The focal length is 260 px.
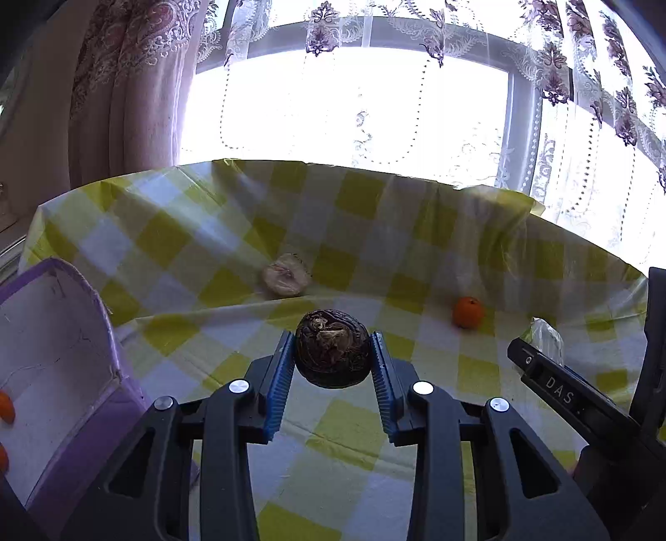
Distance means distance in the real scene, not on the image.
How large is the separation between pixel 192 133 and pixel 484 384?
66.0cm

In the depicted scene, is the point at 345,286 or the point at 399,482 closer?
the point at 399,482

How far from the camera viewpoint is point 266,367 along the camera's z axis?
8.8cm

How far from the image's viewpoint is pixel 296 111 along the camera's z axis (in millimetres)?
383

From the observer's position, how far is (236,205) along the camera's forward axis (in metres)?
0.373

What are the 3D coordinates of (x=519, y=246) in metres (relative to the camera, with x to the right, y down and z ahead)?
(0.269, -0.043, 0.304)

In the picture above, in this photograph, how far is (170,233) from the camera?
27.0 centimetres

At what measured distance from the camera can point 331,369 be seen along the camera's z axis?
4.16 inches

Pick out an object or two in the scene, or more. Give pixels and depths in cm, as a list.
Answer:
- yellow-and-white checked plastic tablecloth [479,375]: 24.3 cm

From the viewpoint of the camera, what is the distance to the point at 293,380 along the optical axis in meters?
0.228

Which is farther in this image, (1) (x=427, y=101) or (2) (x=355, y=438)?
(1) (x=427, y=101)

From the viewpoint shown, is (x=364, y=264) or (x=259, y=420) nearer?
(x=259, y=420)

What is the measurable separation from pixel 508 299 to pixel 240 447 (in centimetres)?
39.4

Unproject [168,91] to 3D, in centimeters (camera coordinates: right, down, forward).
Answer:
(-27.8, -30.8, 27.5)

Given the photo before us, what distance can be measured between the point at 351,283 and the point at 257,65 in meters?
0.451

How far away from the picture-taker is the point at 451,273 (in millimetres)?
340

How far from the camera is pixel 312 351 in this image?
0.358 feet

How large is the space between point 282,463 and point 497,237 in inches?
14.72
